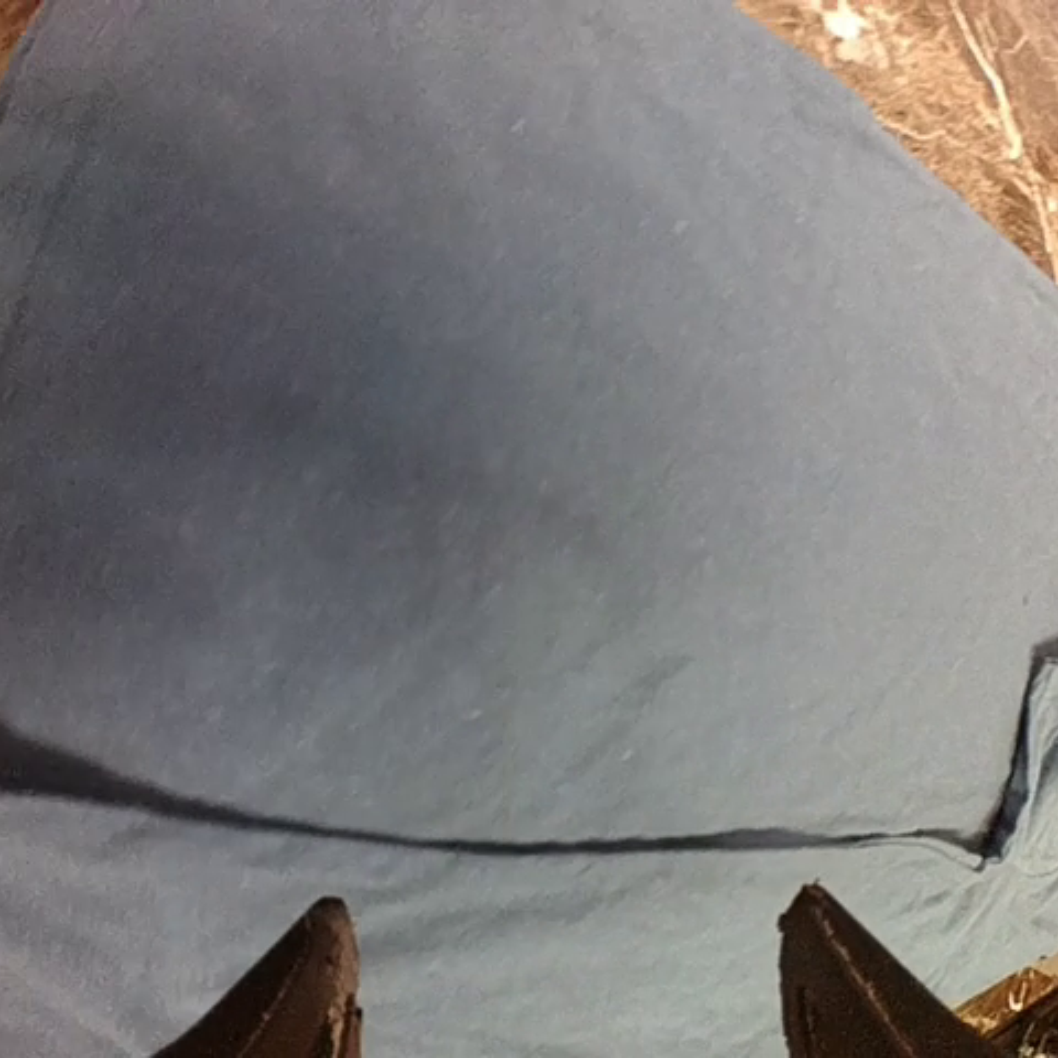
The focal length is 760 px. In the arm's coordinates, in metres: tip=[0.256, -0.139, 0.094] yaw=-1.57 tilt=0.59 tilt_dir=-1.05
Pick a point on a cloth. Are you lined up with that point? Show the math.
Cloth: at (497, 486)
Where the gripper would land: (384, 733)
Gap right in the picture ≈ 0.030 m
Gap up in the picture ≈ 0.054 m
Picture right, in the arm's axes = (cos(yaw), sin(yaw)) = (cos(-1.57), sin(-1.57)) = (0.001, -1.000)
Picture up, in the arm's axes = (-sin(yaw), cos(yaw)) = (1.000, 0.001)
Move = gap right × picture right + gap up × picture up = 0.030 × (0.001, -1.000) + 0.054 × (1.000, 0.001) = (0.054, -0.030) m
Goal = tip + move = (0.256, -0.139) + (0.054, -0.030) = (0.310, -0.169) m
Distance to move = √(0.054² + (-0.030)²) = 0.062 m
Lined up (within 0.02 m)? 0.062 ≥ 0.02, so no
